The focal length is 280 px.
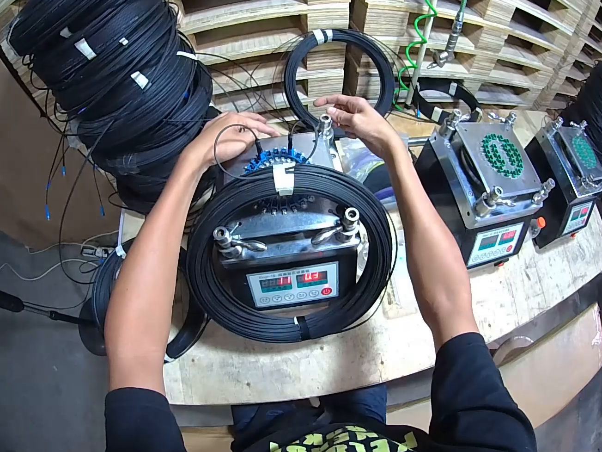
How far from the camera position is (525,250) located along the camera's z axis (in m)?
0.653

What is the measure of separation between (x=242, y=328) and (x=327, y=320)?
0.146 metres

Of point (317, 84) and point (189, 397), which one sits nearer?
point (189, 397)

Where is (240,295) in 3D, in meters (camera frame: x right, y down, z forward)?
(-0.104, 0.122, 0.480)

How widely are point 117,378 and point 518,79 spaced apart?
151.1 centimetres

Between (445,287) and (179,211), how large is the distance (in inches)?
13.79

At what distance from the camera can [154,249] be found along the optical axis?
0.288 m

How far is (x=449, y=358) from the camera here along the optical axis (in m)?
0.262

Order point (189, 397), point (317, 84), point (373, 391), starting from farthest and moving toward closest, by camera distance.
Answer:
point (317, 84)
point (373, 391)
point (189, 397)

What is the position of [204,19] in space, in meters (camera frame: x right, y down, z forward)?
(-0.242, -0.525, 0.551)

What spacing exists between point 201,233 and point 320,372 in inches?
15.70

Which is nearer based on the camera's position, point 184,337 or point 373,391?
point 184,337

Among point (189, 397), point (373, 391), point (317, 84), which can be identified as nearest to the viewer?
point (189, 397)

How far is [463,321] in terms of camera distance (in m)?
0.287

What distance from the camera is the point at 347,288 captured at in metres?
0.499

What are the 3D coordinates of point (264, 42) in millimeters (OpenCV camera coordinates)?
(-97, -520, 677)

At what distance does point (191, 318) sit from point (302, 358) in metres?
0.250

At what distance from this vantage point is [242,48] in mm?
671

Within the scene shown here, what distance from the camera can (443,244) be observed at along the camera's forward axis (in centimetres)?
34.2

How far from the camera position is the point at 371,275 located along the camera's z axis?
1.438 feet

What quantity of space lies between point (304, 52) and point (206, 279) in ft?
2.034

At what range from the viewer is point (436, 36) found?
0.706 metres
